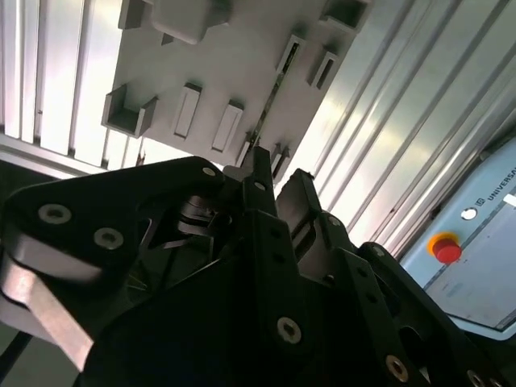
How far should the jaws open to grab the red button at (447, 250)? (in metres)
0.032 metres
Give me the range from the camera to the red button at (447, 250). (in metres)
0.371 metres
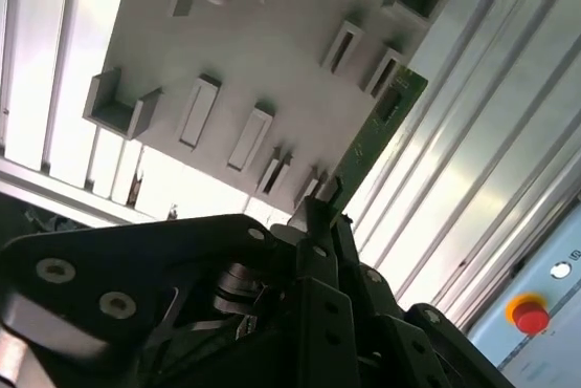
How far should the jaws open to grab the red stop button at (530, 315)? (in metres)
0.028 metres
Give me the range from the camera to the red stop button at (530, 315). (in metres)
0.372 metres
